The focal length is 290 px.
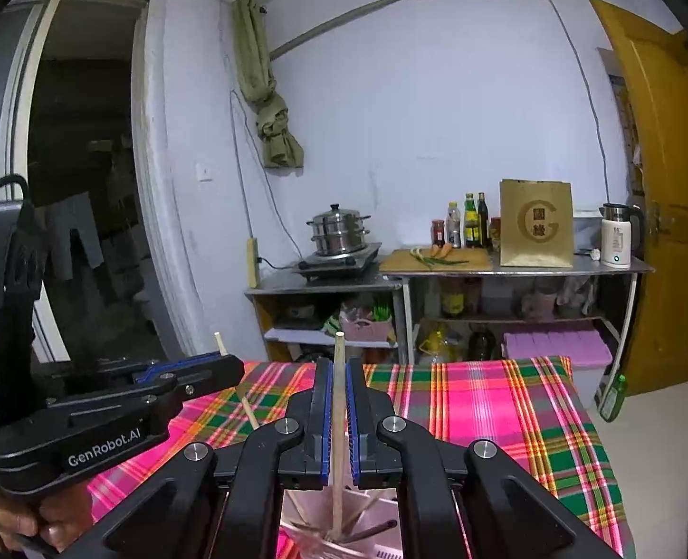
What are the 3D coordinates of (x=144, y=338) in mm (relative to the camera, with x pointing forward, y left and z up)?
(2368, 1979, -566)

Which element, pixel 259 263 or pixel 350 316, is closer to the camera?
pixel 350 316

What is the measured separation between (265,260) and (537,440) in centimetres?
137.3

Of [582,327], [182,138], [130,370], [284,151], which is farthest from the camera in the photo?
[284,151]

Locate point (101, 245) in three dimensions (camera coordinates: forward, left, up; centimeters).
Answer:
(204.2, 227.5, 36.0)

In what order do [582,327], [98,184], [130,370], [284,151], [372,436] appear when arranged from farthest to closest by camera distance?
[98,184]
[284,151]
[582,327]
[130,370]
[372,436]

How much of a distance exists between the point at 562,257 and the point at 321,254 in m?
1.023

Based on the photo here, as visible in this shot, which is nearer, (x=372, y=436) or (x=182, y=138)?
(x=372, y=436)

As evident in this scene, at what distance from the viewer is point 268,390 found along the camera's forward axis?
0.534 m

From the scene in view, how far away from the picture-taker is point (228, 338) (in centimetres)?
123.9

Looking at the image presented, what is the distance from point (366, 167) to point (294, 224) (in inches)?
21.67

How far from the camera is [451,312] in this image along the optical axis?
4.486 feet

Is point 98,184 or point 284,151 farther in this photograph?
point 98,184

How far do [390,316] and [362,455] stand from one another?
1140mm

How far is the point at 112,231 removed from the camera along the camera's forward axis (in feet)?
7.178

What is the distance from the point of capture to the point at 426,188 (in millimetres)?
1375

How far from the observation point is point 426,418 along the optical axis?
0.402 metres

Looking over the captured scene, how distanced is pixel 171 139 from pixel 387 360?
136.9 cm

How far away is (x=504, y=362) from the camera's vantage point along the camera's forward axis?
1.606 feet

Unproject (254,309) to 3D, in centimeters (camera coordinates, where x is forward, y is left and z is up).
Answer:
(139.2, 43.8, -14.5)

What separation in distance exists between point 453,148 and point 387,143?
0.340 m

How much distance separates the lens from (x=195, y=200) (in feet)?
3.518

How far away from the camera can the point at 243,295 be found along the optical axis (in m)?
1.321
